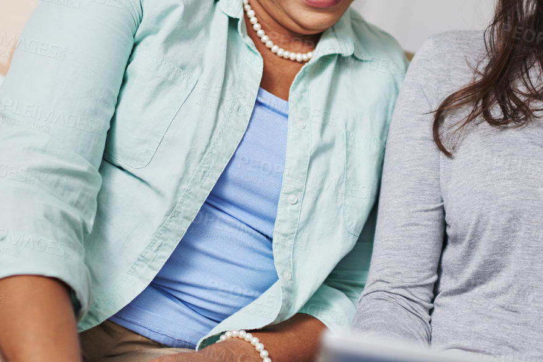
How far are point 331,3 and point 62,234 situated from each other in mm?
527

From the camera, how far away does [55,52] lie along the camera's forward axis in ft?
3.48

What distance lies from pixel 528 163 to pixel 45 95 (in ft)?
2.10

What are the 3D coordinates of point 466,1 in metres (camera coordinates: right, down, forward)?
(1.15, -1.06, 4.79)

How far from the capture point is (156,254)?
1.13 meters

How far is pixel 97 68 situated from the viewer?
1068 millimetres

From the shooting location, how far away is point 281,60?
1.27 meters

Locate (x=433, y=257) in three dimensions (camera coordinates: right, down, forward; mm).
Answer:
(228, 106, 1173)

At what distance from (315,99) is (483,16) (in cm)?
346

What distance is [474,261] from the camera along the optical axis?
44.4 inches

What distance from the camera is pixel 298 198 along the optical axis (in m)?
1.19

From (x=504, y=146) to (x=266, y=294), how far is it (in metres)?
0.39

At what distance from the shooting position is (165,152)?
114 centimetres

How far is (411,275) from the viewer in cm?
115

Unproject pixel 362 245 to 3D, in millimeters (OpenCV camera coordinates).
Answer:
(145, 101, 1325)

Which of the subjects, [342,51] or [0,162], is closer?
[0,162]

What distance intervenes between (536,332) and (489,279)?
0.09 meters

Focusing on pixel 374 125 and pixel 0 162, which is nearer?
pixel 0 162

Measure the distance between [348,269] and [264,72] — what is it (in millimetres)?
343

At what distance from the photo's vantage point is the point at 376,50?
1353 millimetres
